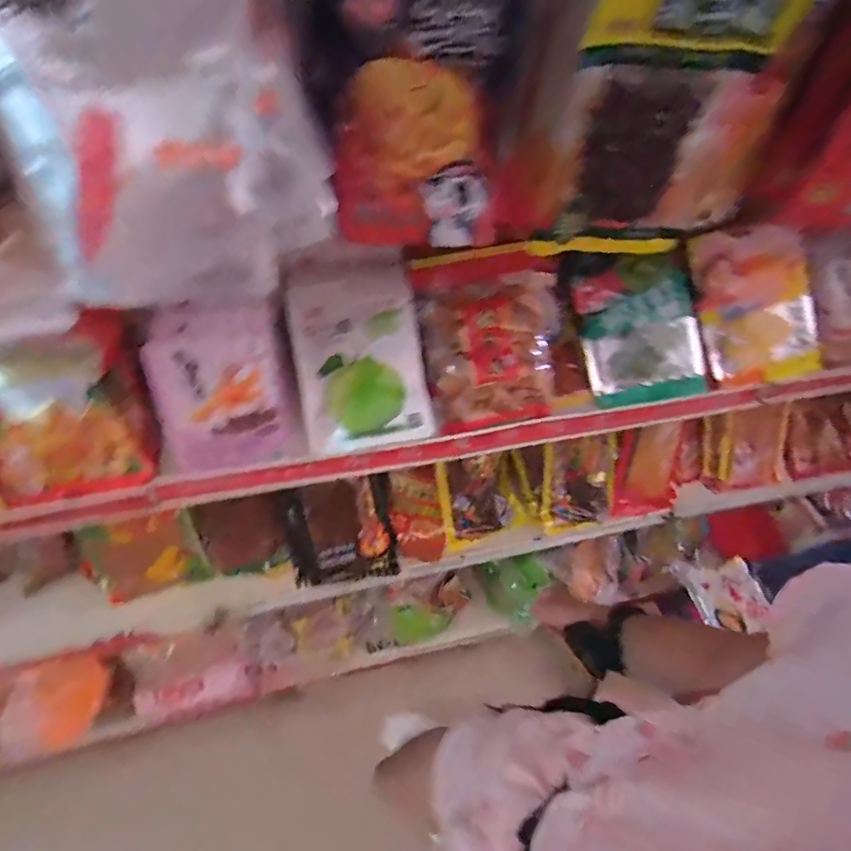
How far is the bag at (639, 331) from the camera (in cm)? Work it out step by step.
Endpoints: (626, 257), (653, 402)
Real span: about 22.1 cm
Span in pixels = sqrt((653 - 626)^2 + (402 - 257)^2) = 147 px
Focal length: about 480 px
Distance = focal length * real span / span in pixels = 480 * 22.1 / 147 = 72.2 cm
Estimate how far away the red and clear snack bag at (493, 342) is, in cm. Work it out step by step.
Endpoints: (425, 369), (578, 338)
Real span: about 22.0 cm
Span in pixels = sqrt((578 - 425)^2 + (369 - 338)^2) = 156 px
Distance = focal length * real span / span in pixels = 480 * 22.0 / 156 = 67.7 cm
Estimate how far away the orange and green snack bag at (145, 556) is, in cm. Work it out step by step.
Endpoints: (81, 570), (198, 537)
Real span: about 20.9 cm
Span in pixels = sqrt((198 - 81)^2 + (570 - 537)^2) = 122 px
Distance = focal length * real span / span in pixels = 480 * 20.9 / 122 = 82.2 cm
